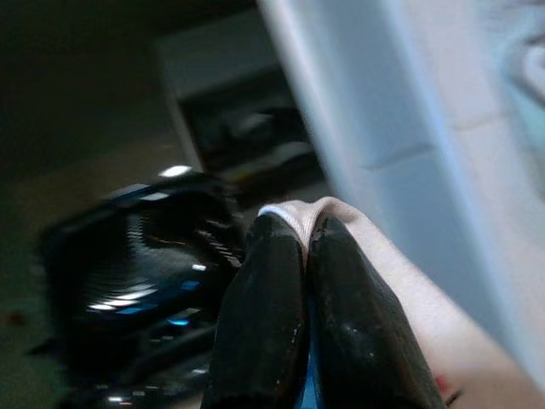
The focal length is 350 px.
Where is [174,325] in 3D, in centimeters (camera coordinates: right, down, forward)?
(-23.8, 30.8, 83.7)

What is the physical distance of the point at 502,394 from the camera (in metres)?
0.077

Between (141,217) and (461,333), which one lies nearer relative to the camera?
(461,333)

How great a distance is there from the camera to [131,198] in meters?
0.882

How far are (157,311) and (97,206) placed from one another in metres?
0.315

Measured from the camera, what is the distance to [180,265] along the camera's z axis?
0.860m

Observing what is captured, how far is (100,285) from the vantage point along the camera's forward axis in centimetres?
85.9

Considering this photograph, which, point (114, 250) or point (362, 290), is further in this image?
point (114, 250)

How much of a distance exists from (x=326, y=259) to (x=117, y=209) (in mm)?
905

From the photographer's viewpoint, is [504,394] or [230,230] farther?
[230,230]

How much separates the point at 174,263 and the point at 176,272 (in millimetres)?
22

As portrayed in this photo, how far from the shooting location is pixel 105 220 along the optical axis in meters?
0.879

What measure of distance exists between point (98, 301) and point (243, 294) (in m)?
0.931

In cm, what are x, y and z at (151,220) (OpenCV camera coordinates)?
(-30.9, 5.1, 87.7)

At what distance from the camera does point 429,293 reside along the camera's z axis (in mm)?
98

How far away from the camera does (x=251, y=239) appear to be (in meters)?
0.081

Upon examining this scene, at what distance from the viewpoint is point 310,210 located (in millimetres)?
91

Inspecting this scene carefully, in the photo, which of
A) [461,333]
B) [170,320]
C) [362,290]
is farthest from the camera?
[170,320]

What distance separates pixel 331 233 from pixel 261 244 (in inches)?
0.69

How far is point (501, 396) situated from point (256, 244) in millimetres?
66

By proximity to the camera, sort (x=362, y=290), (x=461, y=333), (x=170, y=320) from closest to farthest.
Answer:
1. (x=362, y=290)
2. (x=461, y=333)
3. (x=170, y=320)

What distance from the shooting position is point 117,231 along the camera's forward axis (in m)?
0.876

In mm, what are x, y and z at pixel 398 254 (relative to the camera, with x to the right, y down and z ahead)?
(40, 17, 106)
